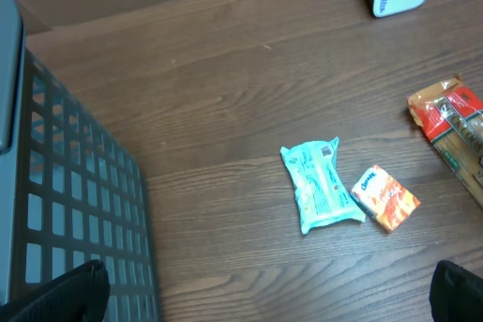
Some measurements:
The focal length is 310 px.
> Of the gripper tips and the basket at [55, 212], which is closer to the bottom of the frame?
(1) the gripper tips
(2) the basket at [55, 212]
1
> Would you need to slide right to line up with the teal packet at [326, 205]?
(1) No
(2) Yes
2
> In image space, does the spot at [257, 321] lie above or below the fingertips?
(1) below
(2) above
1
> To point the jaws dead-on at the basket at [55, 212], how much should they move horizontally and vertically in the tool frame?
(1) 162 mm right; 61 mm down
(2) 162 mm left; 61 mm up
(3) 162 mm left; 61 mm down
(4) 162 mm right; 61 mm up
3
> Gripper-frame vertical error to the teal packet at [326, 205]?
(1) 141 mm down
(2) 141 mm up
1
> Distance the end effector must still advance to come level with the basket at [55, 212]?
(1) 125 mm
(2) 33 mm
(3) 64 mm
1
